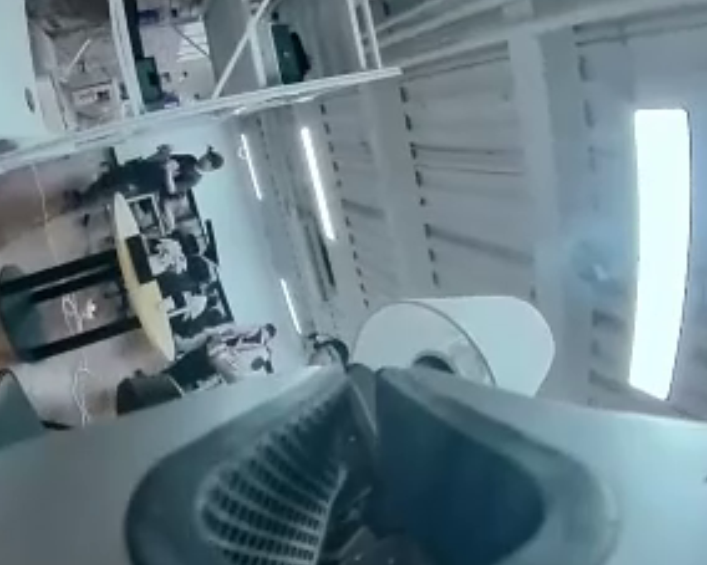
Estimate how far from the lens the small white cup near <456, 337> is. Give it in meters.
Answer:
The camera is separated from the small white cup near <456, 337> by 0.33 metres.
What's nearer the camera in this picture, pixel <616, 392> or pixel <648, 359>?
Answer:
Measured from the camera, the closer of pixel <616, 392> and pixel <648, 359> is pixel <648, 359>.
camera to pixel <148, 115> distance pls
Give it in meters.
Answer:
The photo places pixel <148, 115> at a depth of 1.11 metres.
Checking: how far is pixel <596, 83> from my camera right now, in meters?
Answer:
The range from the camera to pixel <596, 83> is 1.71 metres.
